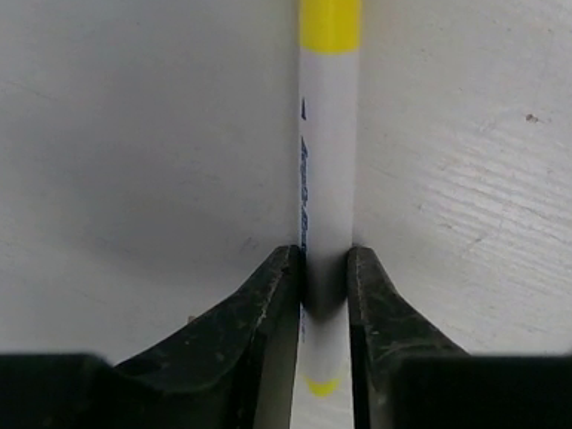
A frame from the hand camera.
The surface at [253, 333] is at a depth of 0.09 m.
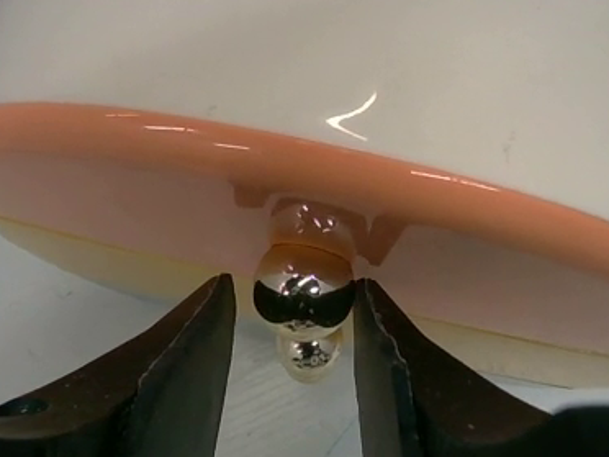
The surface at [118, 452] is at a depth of 0.07 m.
